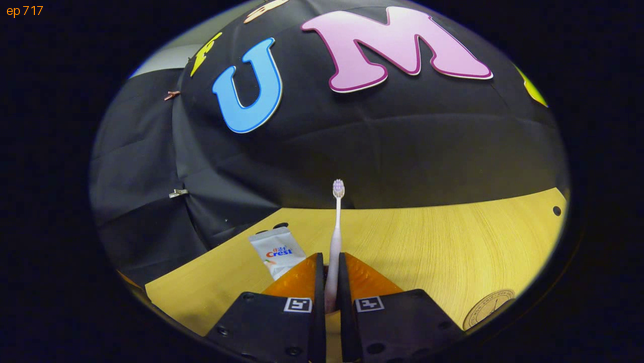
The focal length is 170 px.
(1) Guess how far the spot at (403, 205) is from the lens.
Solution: 386 mm.
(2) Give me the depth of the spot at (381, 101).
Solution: Looks like 258 mm.
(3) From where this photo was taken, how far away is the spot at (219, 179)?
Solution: 617 mm.
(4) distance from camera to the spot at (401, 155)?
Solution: 309 mm from the camera.
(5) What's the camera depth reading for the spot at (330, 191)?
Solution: Maybe 463 mm.
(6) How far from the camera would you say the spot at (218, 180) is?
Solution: Roughly 618 mm.
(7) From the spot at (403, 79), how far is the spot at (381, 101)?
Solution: Roughly 74 mm in a straight line.
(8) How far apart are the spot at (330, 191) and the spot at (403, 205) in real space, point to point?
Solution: About 207 mm.
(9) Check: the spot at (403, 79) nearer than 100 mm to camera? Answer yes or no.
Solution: no
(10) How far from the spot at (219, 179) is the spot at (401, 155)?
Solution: Looks like 701 mm.
